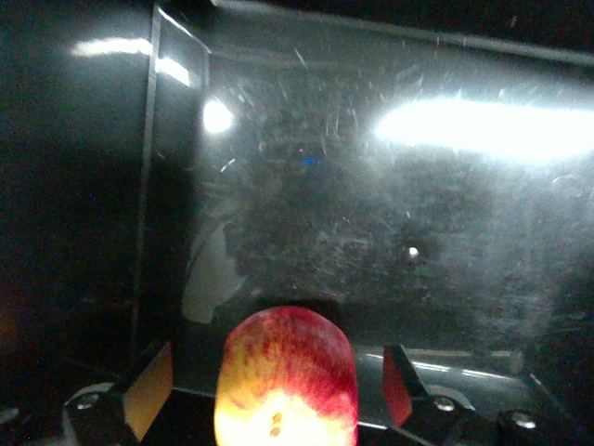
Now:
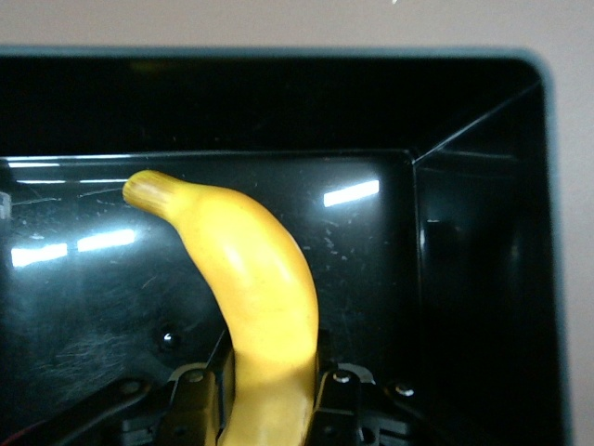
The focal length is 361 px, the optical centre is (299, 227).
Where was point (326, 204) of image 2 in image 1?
out of view
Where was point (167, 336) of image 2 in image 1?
[411, 250]
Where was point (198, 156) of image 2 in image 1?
[501, 51]
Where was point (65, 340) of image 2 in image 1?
[303, 231]
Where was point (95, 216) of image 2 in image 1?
[362, 102]
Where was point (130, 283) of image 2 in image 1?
[383, 187]
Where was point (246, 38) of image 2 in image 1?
out of view
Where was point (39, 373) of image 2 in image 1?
[273, 256]
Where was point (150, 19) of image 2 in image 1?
out of view
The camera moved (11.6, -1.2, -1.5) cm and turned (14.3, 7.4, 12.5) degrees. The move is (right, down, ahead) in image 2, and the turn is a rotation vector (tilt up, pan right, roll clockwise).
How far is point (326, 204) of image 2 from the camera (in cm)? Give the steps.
In image 1: out of view, so can't triangulate
Estimated depth ≈ 21.7 cm
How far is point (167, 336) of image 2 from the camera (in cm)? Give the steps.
In image 1: (411, 250)
Lens distortion: small
With the camera's turn undone = (411, 250) rotated by (-14.3, -7.4, -12.5) degrees = (377, 320)
Disparity in x = 377 − 167 = 210 px
Pixels from centre = 377 − 299 = 78 px
Depth = (focal length × move right − pixels from centre × move ahead) ÷ disparity = (361 × 11.6 − 78 × (-1.5)) ÷ 210 = (4187.6 − (-117)) ÷ 210 = 4304.6 ÷ 210 = 20.5 cm
